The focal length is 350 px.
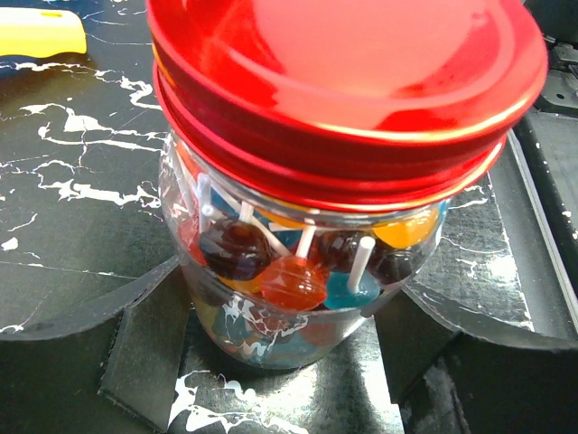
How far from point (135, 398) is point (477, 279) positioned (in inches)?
6.64

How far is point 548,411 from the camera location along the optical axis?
52 mm

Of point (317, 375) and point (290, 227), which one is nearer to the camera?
point (290, 227)

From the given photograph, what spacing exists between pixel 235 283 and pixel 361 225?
33 mm

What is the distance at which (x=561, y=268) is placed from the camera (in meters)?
0.203

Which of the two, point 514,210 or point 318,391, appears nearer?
point 318,391

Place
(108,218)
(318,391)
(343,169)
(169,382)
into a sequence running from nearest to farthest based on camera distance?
(343,169) < (169,382) < (318,391) < (108,218)

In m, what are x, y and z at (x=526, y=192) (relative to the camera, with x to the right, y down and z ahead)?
(0.164, -0.020, 0.242)

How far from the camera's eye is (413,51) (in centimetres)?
5.6

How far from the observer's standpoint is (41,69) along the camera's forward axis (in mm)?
224

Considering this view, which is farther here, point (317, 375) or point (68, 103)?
point (68, 103)

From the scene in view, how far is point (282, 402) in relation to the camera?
14.4cm

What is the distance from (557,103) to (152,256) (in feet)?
0.985

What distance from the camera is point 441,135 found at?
4.9 centimetres

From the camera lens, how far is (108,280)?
16.0 cm

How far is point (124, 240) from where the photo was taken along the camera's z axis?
0.563 feet

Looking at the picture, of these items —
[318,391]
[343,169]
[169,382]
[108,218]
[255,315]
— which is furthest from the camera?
[108,218]

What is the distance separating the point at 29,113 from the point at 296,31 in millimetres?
217

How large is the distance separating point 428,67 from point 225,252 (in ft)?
0.174

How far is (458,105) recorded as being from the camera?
5.1cm

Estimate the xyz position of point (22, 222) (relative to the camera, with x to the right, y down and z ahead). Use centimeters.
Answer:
(-13.1, 0.1, 16.9)

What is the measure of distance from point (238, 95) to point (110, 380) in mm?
70

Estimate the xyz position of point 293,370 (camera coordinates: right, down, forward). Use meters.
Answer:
(0.001, 0.064, 0.151)
